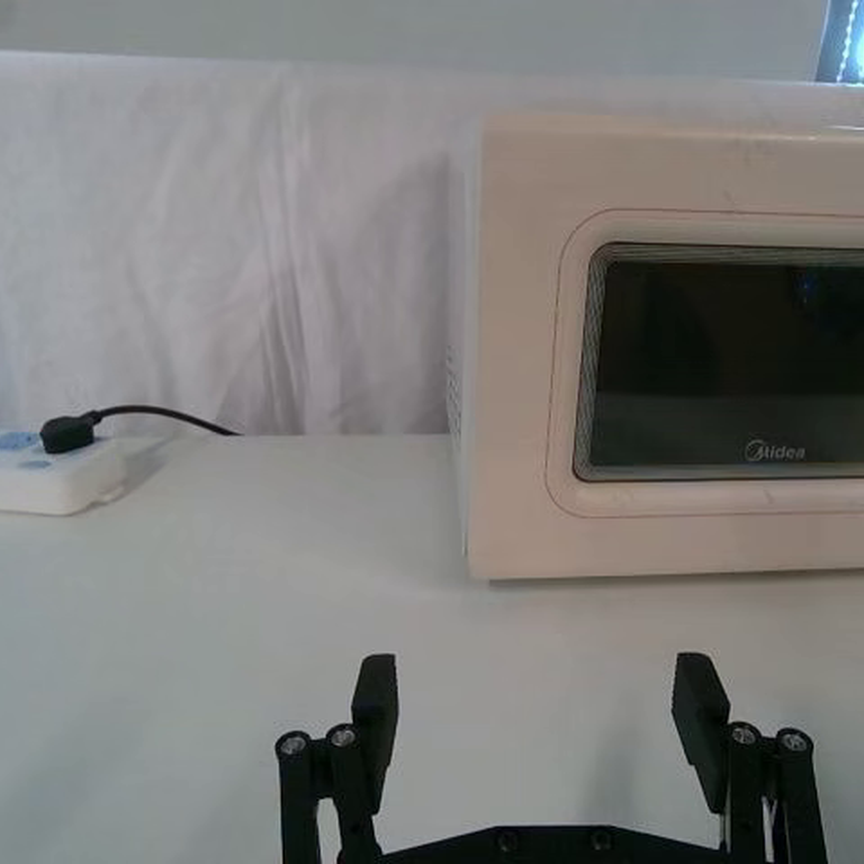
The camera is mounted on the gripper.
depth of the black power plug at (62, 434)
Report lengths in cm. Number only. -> 50.2
